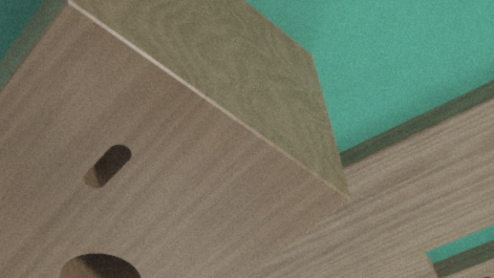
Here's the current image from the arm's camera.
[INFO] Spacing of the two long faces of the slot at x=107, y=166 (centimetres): 0.5
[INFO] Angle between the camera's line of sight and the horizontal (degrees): 53
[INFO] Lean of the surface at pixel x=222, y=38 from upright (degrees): 0
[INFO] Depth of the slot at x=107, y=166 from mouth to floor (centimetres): 1.0
